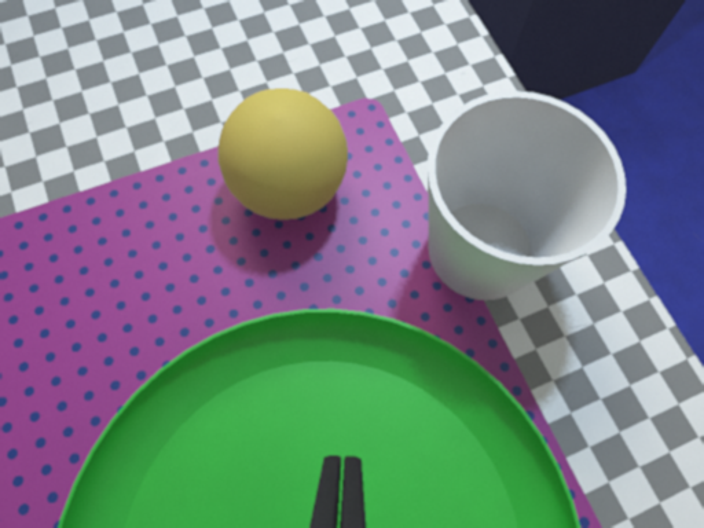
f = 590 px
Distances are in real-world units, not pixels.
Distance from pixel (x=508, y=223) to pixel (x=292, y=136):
132 millimeters
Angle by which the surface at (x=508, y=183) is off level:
81 degrees
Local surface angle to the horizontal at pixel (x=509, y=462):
27 degrees
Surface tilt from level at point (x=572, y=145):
81 degrees
